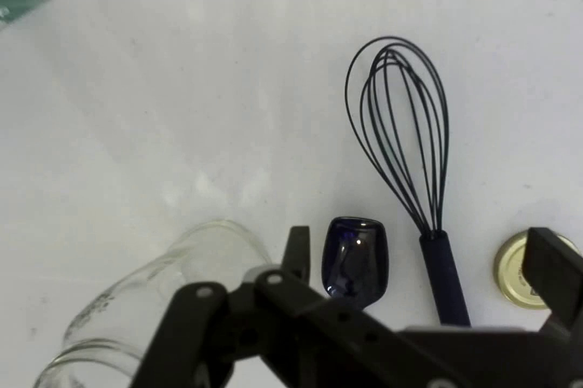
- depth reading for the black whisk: 12.0in
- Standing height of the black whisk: 1.1in
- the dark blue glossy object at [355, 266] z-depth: 11.5in
